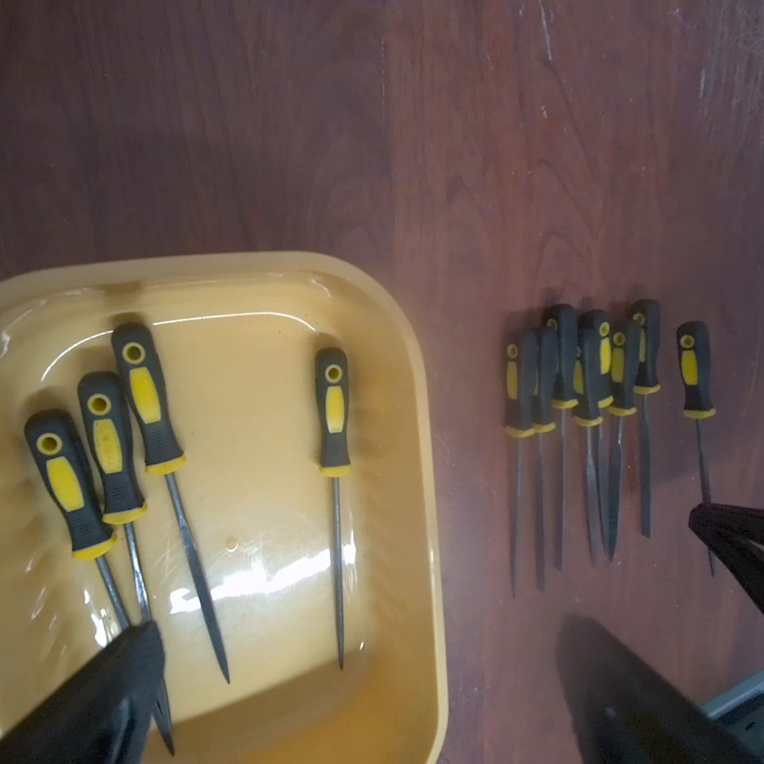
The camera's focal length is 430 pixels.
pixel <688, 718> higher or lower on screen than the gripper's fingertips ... lower
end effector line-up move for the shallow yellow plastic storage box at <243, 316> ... left by 0.058 metres, up by 0.025 metres
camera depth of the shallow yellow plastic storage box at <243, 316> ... 0.204 metres
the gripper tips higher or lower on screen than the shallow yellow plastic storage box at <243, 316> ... lower
